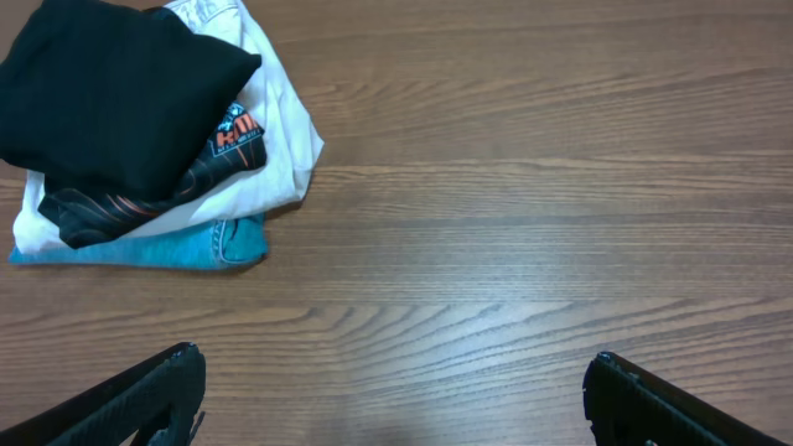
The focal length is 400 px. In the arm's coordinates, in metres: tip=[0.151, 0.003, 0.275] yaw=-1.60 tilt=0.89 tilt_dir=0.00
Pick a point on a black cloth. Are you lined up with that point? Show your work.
Black cloth: at (122, 86)
Going straight down, the gripper lands at: (404, 398)
Gap right in the picture ≈ -0.240 m
Gap up in the picture ≈ 0.238 m
Picture right, in the arm's axes = (cos(yaw), sin(yaw)) = (cos(-1.60), sin(-1.60)) = (-0.029, -1.000)
Picture up, in the arm's axes = (-sin(yaw), cos(yaw)) = (1.000, -0.029)
Move = gap right × picture right + gap up × picture up = -0.240 × (-0.029, -1.000) + 0.238 × (1.000, -0.029) = (0.245, 0.233) m
Goal = tip + move = (0.151, 0.003) + (0.245, 0.233) = (0.396, 0.236) m
Length of the move = √(0.245² + 0.233²) = 0.338 m
Lined up (within 0.02 m)? 0.338 ≥ 0.02, so no
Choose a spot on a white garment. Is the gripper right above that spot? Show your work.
White garment: at (257, 191)
Going straight down, the gripper lands at: (404, 398)
Gap right in the picture ≈ -0.144 m
Gap up in the picture ≈ 0.185 m
Picture right, in the arm's axes = (cos(yaw), sin(yaw)) = (cos(-1.60), sin(-1.60)) = (-0.029, -1.000)
Picture up, in the arm's axes = (-sin(yaw), cos(yaw)) = (1.000, -0.029)
Move = gap right × picture right + gap up × picture up = -0.144 × (-0.029, -1.000) + 0.185 × (1.000, -0.029) = (0.189, 0.139) m
Goal = tip + move = (0.151, 0.003) + (0.189, 0.139) = (0.340, 0.142) m
Length of the move = √(0.189² + 0.139²) = 0.235 m
Lined up (within 0.02 m)? 0.235 ≥ 0.02, so no
